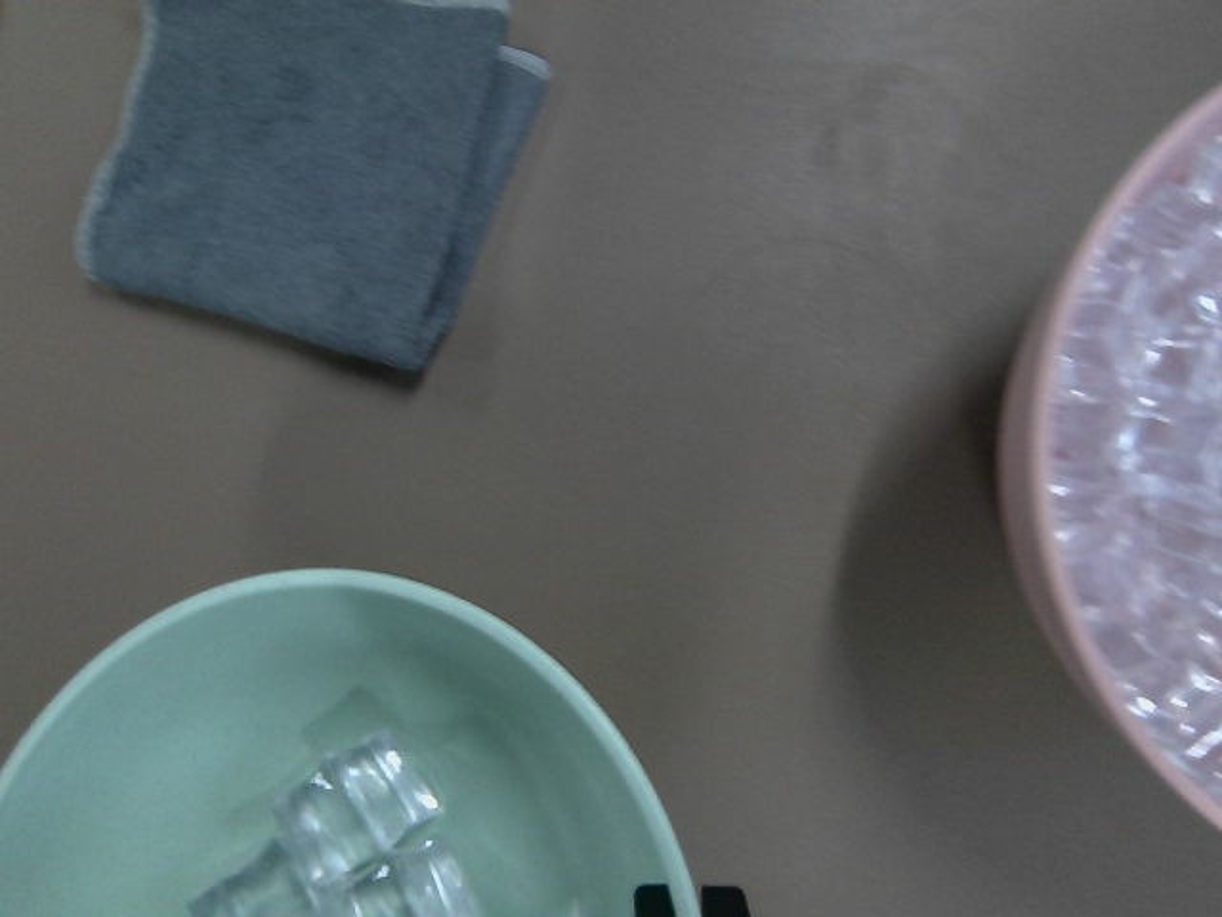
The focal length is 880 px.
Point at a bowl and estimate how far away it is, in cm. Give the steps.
Pixel: (142, 784)
Endpoints: (20, 743), (625, 743)
Span in pixels = 625 − 20 = 605 px
Real span ≈ 12.3 cm
Depth = focal length × real span ÷ span in pixels = 880 × 12.3 ÷ 605 = 17.9 cm
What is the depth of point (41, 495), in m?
0.298
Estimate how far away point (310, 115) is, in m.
0.296
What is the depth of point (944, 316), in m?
0.287
